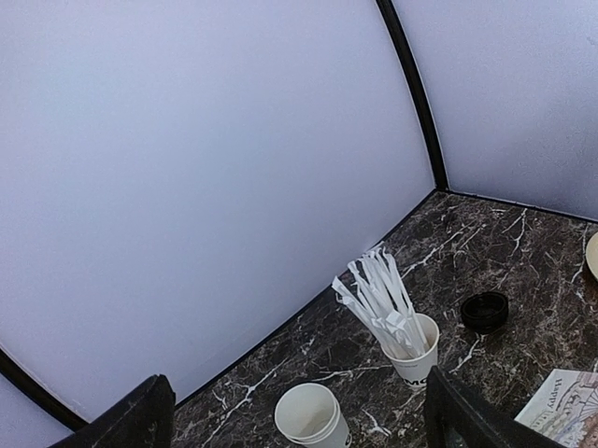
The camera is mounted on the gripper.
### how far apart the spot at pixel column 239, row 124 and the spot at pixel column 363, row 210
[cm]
Around 38.4 centimetres.

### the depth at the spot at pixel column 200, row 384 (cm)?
Around 66.6 centimetres.

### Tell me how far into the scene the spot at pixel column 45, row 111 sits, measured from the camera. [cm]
Around 41.1 centimetres.

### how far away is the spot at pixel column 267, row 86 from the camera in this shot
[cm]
Around 61.2 centimetres.

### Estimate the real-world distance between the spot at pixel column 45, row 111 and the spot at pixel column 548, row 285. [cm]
Around 96.3 centimetres.

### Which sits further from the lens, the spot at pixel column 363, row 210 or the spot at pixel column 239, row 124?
The spot at pixel column 363, row 210.

